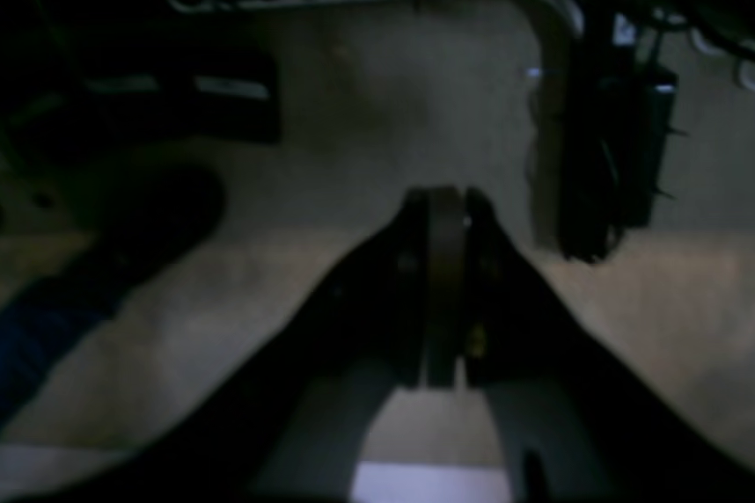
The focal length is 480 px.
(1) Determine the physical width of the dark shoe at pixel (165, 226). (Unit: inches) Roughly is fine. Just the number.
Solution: 4
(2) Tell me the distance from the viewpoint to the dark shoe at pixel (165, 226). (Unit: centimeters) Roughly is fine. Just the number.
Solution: 71
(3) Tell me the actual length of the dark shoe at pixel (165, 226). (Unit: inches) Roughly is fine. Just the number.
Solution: 8
